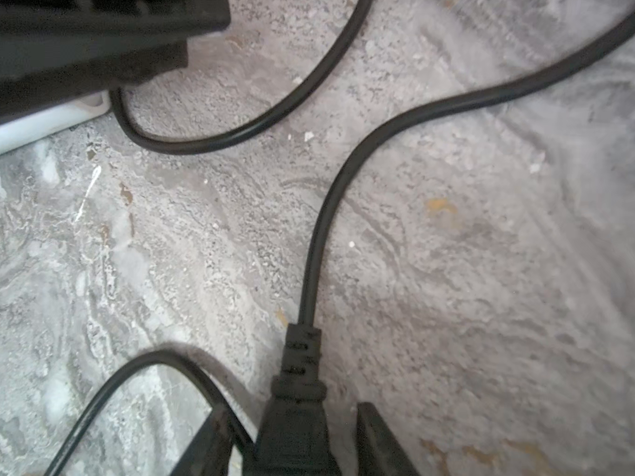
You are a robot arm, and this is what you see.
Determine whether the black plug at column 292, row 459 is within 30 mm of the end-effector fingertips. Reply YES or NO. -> YES
